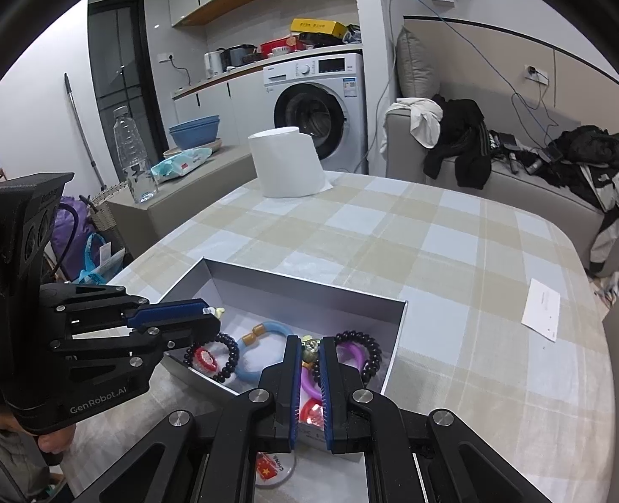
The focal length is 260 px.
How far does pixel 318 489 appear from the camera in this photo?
0.114 m

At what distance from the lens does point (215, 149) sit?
704 mm

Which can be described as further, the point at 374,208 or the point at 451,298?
the point at 374,208

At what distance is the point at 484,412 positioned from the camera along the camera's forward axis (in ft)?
0.443

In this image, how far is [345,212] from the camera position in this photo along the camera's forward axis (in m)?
0.399

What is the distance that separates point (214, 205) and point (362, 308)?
403 millimetres

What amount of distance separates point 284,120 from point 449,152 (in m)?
0.924

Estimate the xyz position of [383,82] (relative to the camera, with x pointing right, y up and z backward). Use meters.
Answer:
(0.359, 0.841, -1.053)

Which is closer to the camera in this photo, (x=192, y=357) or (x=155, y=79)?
(x=192, y=357)

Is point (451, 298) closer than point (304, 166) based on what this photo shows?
Yes

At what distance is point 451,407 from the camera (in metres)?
0.147

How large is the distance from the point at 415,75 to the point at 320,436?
145.0 cm

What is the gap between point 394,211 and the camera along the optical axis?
1.279ft

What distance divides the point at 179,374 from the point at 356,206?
0.345m

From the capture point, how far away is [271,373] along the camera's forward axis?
0.087 metres

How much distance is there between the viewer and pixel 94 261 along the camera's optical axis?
14.31 inches

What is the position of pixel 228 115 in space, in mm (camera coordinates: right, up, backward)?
(-581, 1000, -1652)
